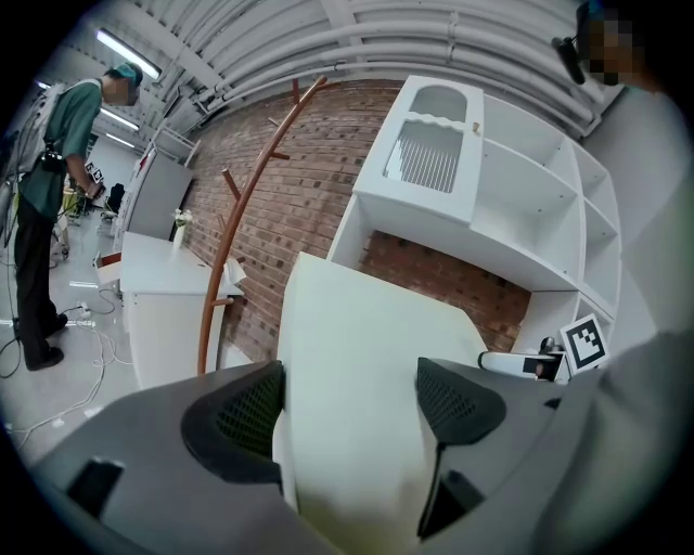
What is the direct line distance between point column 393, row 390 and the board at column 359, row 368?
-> 1 inch
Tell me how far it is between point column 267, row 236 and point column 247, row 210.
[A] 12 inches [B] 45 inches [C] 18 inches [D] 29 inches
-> A
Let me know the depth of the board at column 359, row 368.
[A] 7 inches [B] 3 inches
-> B
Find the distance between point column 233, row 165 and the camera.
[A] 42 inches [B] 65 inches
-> A
